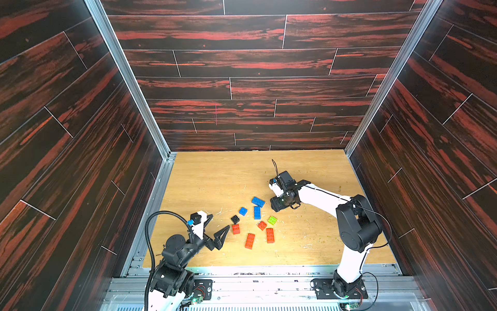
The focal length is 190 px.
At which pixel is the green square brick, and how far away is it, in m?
(272, 220), 0.924 m
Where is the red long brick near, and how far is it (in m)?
(248, 244), 0.850 m
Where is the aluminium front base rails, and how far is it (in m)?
(235, 288), 0.762 m
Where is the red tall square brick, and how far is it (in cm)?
(236, 228), 87.9 cm
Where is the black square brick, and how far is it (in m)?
(235, 219), 0.924 m
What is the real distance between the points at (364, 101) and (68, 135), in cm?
125.1
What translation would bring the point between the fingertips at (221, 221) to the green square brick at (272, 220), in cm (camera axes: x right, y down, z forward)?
22.1, 4.2, 18.3
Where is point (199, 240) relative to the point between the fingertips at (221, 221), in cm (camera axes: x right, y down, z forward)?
-6.3, 4.5, -8.5
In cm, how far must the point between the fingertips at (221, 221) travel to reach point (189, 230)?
14.2
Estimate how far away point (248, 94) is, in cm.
92.9
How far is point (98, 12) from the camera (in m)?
0.68
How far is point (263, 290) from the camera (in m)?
0.76
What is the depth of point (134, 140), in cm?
93.1
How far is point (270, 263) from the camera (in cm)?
82.0
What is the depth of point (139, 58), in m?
0.81
